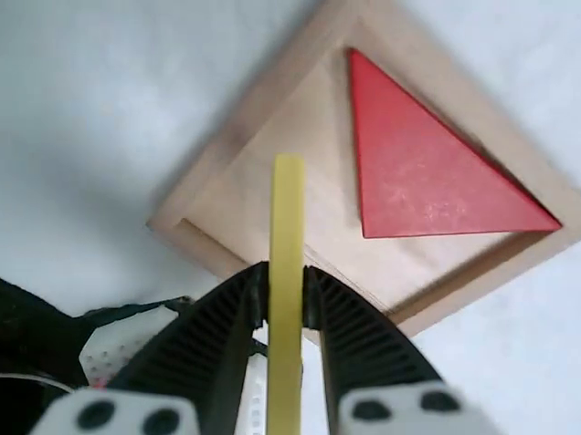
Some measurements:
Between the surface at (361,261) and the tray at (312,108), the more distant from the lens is the surface at (361,261).
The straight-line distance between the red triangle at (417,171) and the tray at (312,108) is 4.2 cm.
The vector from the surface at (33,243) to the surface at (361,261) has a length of 14.6 cm.
